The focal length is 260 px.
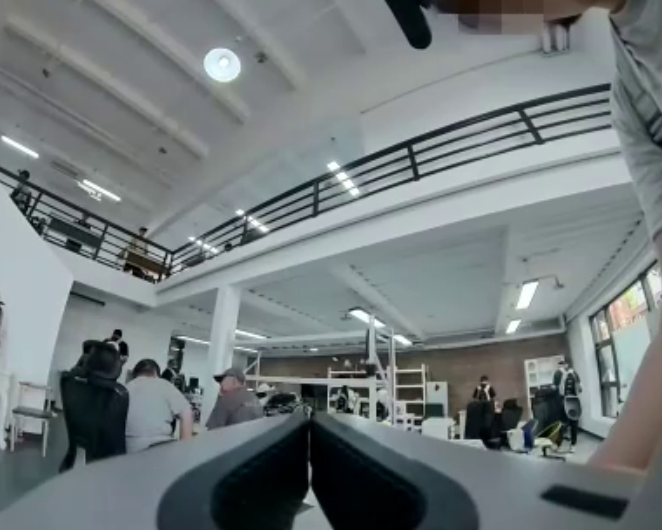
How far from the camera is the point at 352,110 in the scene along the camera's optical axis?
3.906 m

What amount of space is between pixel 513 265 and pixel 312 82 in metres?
4.649

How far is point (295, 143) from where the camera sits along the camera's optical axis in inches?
179.61

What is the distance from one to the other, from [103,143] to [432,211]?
7313mm

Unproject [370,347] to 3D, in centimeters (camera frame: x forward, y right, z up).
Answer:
(222.3, 34.9, -72.0)

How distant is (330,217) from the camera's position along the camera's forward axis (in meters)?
2.803

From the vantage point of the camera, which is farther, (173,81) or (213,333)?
(173,81)

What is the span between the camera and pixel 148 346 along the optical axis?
492.3 cm

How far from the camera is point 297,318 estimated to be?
5.260 m

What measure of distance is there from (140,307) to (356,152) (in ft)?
19.685

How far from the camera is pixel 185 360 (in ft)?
18.706

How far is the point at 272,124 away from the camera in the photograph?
15.856 ft

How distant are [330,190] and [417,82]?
2.193 meters

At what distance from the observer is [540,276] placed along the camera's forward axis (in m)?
3.357

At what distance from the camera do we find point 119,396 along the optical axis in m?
0.908

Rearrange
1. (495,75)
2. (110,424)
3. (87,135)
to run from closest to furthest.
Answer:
(110,424), (495,75), (87,135)

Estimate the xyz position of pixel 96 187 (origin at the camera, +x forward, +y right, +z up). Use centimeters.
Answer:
(550.7, -630.6, 225.8)

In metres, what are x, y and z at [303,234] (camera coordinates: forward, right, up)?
(2.896, -0.297, 0.341)

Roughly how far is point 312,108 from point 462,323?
548.4cm

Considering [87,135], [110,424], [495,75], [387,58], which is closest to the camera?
[110,424]

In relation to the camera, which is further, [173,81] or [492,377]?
[492,377]

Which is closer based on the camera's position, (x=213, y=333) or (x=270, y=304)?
(x=213, y=333)

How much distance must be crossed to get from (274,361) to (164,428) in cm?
552.7
